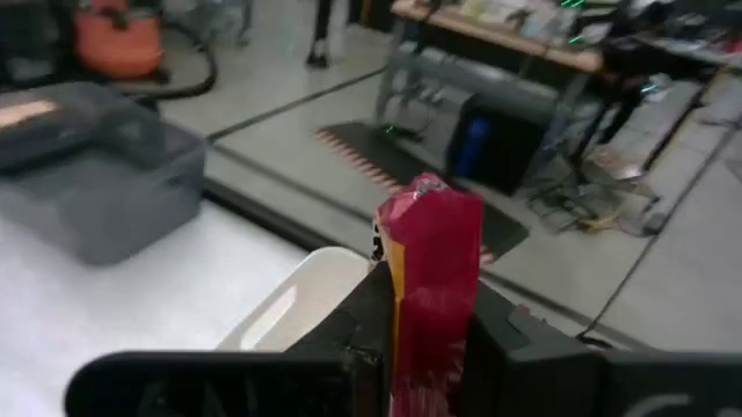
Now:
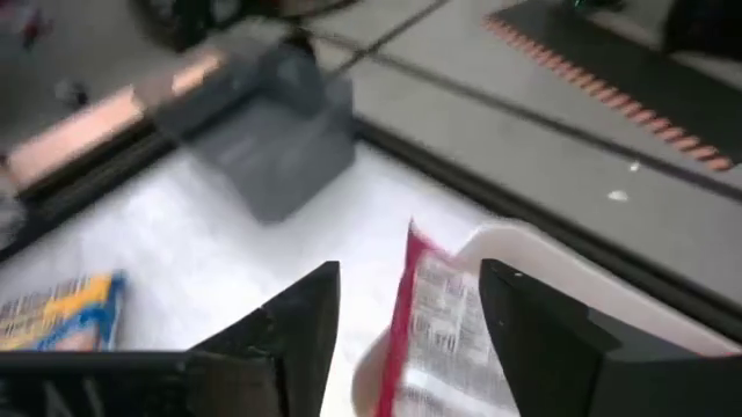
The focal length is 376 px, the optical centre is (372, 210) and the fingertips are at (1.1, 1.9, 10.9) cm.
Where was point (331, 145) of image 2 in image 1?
[177, 196]
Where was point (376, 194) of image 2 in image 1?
[217, 244]
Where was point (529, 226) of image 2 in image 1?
[351, 250]
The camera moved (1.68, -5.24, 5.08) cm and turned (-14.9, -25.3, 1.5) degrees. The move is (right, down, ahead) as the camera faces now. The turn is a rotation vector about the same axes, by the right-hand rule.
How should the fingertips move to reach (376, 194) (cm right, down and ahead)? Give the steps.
In image 1: (217, 244)
Lens distortion: small
Corrected for the turn = (217, 244) rotated by (14.9, 25.3, -1.5) degrees = (391, 147)
Parallax in y = 147 - 194 = -47 px
Pixels from centre = 147 - 210 = -63 px
Depth = (focal length · move down - pixels from centre · move ahead) / parallax = (376 · (-5.24) - (-63) · 5.08) / (-47) = (-1970.24 - (-320.04)) / (-47) = -1650.2 / (-47) = 35.1 cm
Right of the camera = (x - centre x) · depth / focal length = (376 - 372) · 35.1 / 376 = 0.4 cm
Down from the camera = (y - centre y) · depth / focal length = (194 - 210) · 35.1 / 376 = -1.5 cm
Offset = (right, down, depth) - fingertips = (0.4, -1.5, 35.1) - (1.1, 1.9, 10.9) = (-0.7, -3.4, 24.2) cm
Between the fingers? no
